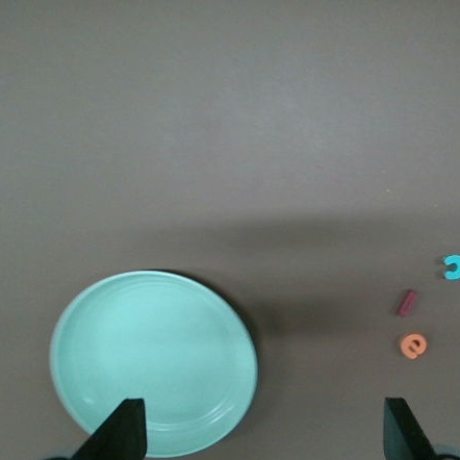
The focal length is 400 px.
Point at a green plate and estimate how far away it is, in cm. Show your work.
Location: (150, 335)
Endpoints: (58, 322), (251, 400)
Span in pixels = √((251 - 58)² + (400 - 322)²) = 208 px
Real span ≈ 19.9 cm
Distance from the camera = focal length × real span / span in pixels = 400 × 19.9 / 208 = 38.3 cm
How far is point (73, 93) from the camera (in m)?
0.363
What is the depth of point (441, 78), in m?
0.364
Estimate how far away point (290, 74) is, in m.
0.362
